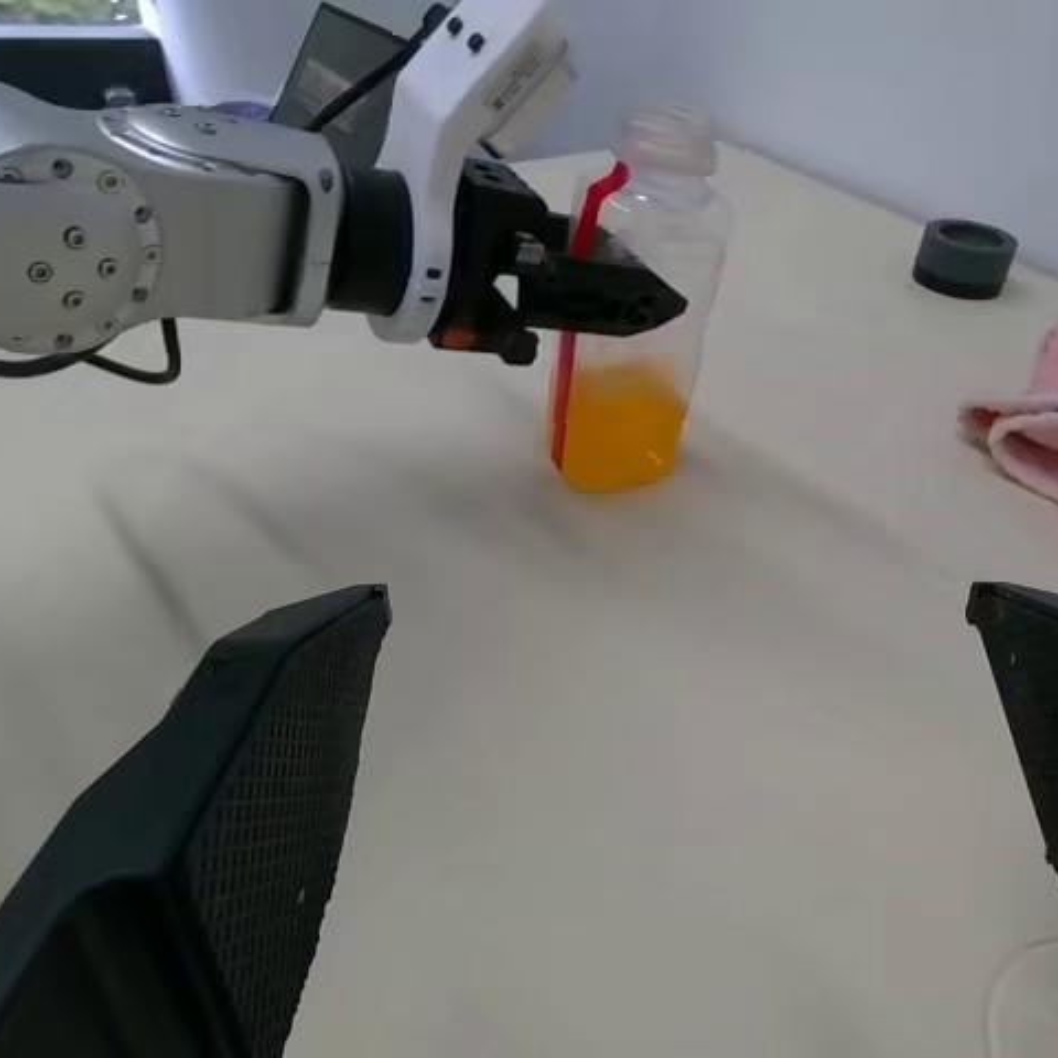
Tell me if the cap @ (964, 254) would slide into a 10 centimetres opening without touching the sides. Write 1 for yes and 0 for no.

1

How far back from the lens is the red strip, in cm?

32.7 centimetres

Which one is deeper in the image, the cap @ (964, 254) or the bottle @ (620, 391)?

The cap

